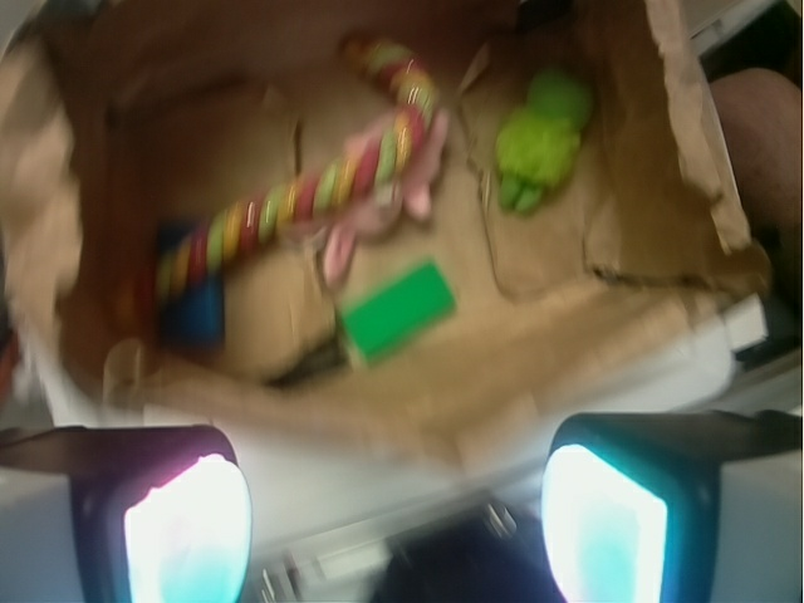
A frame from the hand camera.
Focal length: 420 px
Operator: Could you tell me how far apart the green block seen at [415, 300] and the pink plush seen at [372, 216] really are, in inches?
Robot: 2.1in.
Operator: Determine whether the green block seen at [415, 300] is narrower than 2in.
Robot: Yes.
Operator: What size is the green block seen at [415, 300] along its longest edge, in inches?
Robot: 2.5in.
